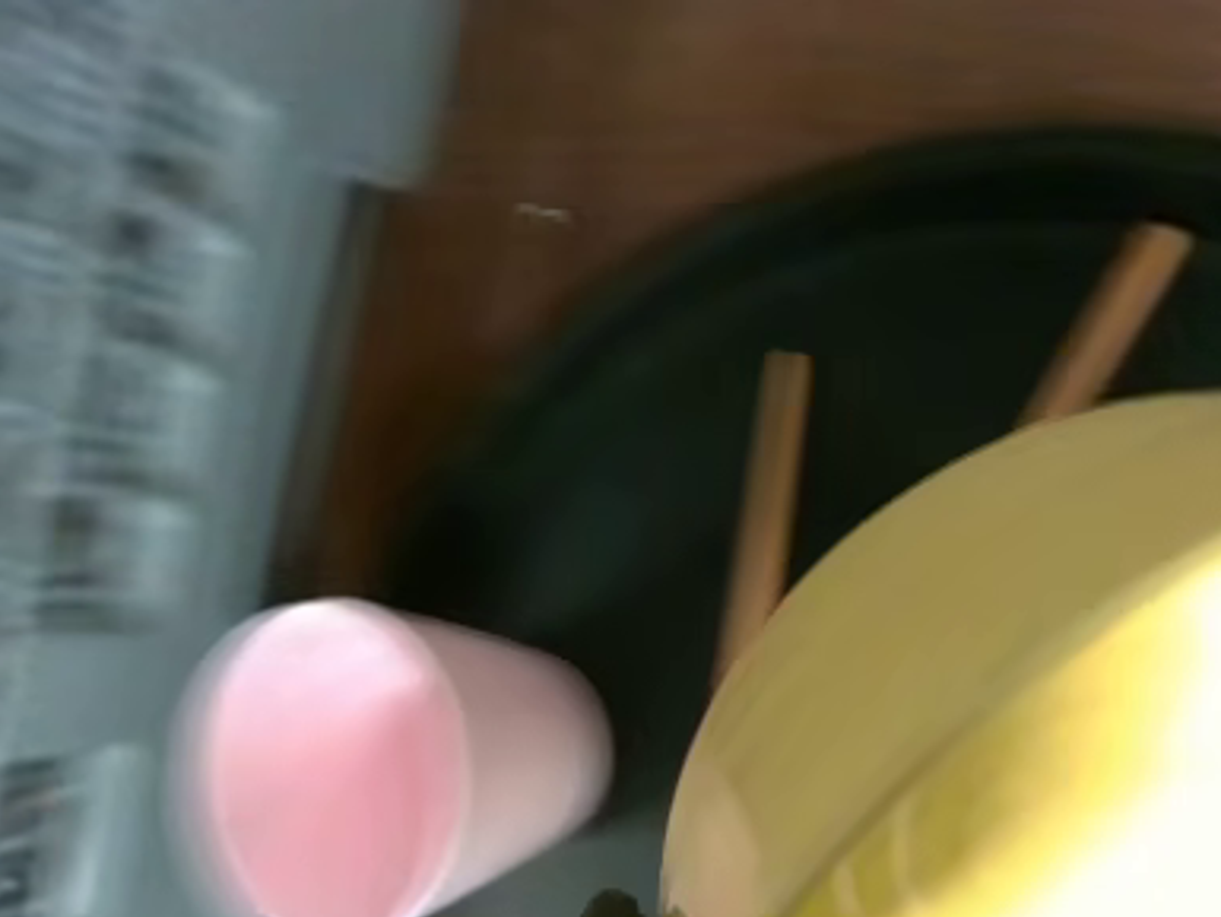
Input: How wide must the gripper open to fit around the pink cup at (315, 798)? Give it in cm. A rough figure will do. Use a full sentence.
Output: Width-wise, the pink cup at (315, 798) comes in at 10 centimetres.
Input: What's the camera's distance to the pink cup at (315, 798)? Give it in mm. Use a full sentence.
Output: Along the camera's viewing axis, the pink cup at (315, 798) is 247 millimetres out.
